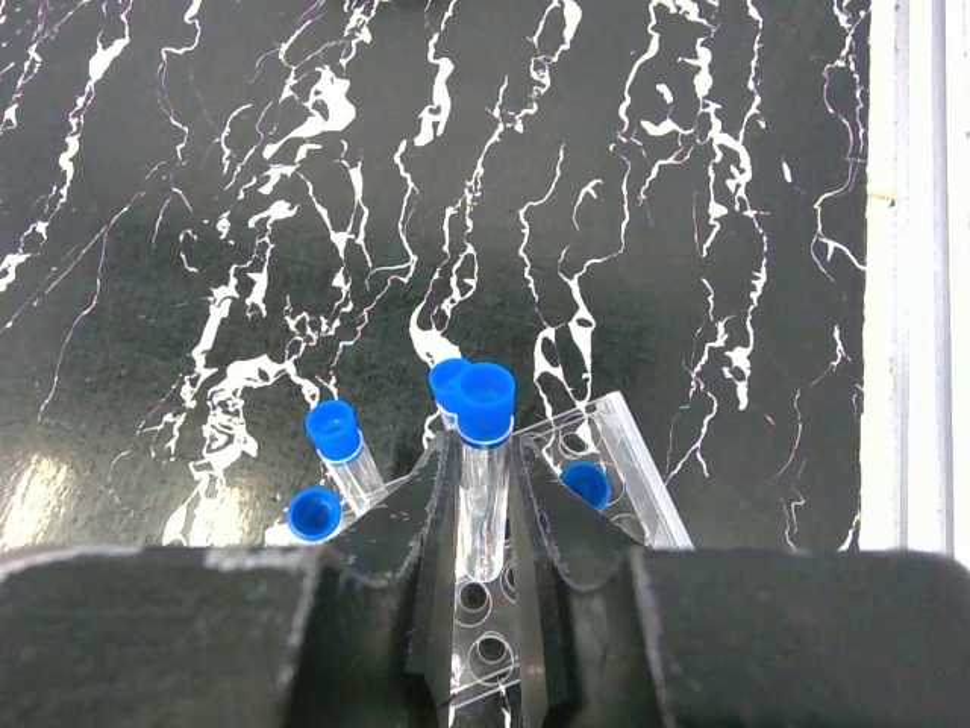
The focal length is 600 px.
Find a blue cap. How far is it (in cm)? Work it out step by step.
Position in the image: (331, 423)
Edge pixels: (323, 402), (343, 461)
Size in the image = √((343 − 323)² + (461 − 402)²) = 62 px
Actual size ≈ 1.7 cm
Distance = focal length × actual size / size in the image = 600 × 1.7 / 62 = 16.5 cm
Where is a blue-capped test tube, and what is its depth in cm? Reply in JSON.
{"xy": [487, 385], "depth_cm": 12.3}
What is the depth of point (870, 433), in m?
0.239
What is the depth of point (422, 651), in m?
0.063
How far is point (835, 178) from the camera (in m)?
0.272
